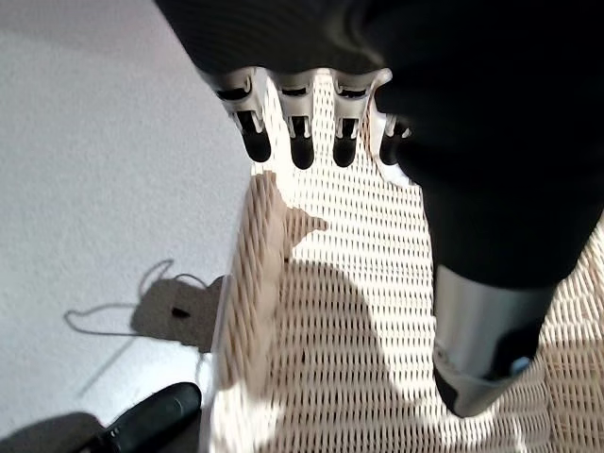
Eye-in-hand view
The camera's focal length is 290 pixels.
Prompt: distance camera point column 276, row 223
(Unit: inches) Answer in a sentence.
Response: The camera is separated from point column 276, row 223 by 8 inches.

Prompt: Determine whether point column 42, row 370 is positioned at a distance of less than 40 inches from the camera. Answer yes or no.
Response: Yes.

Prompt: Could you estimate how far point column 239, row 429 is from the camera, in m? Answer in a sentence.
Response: From the lens, point column 239, row 429 is about 0.14 metres away.

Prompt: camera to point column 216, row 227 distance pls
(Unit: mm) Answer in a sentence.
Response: The distance from the camera to point column 216, row 227 is 571 millimetres.

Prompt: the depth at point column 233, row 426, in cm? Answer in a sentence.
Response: Looking through the camera, point column 233, row 426 is about 14 centimetres away.

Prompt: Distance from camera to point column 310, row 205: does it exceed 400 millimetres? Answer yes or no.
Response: No.

